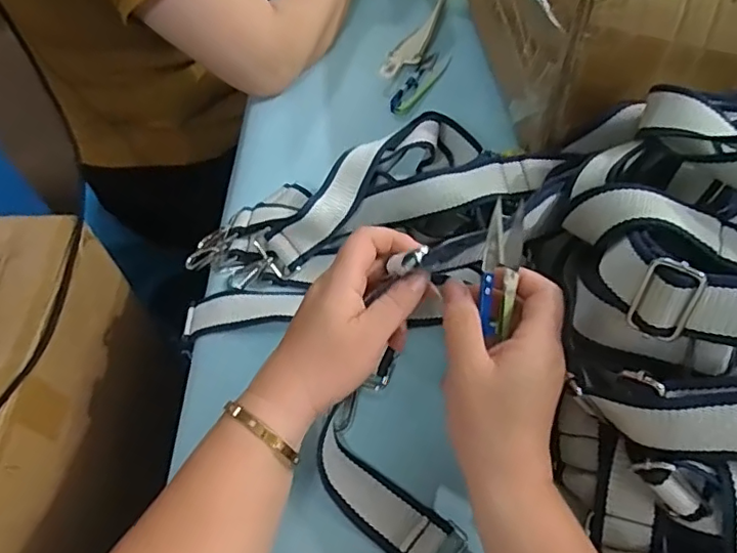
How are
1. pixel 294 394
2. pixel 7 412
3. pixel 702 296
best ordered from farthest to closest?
pixel 7 412, pixel 294 394, pixel 702 296

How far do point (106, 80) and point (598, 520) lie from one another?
655mm

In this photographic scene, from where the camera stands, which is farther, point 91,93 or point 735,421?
point 91,93

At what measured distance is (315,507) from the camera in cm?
38.2

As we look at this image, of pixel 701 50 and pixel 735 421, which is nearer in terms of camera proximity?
pixel 735 421

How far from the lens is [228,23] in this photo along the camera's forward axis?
0.525 meters

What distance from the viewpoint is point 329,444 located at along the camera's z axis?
1.308 feet

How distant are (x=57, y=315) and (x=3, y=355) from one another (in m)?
0.055

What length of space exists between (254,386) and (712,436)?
0.812 feet

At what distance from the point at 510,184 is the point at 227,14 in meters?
0.296

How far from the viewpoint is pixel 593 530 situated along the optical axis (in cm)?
35.3

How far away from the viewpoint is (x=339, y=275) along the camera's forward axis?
345mm

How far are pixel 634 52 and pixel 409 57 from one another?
11.48 inches

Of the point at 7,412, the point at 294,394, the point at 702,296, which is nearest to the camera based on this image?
the point at 702,296

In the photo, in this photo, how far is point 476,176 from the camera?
467 mm

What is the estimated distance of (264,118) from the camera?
0.609 metres

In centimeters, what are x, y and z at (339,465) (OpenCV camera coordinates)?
(-2.0, 12.7, 39.2)

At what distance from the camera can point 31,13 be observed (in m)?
0.568

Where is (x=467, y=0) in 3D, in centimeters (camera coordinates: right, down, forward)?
(12.1, -33.9, 71.7)

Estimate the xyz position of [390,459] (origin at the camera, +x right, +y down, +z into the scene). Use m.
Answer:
(0.015, 0.127, 0.406)

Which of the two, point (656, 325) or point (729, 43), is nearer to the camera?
point (656, 325)

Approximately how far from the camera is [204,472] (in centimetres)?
32.4

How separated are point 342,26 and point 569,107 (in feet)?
1.191
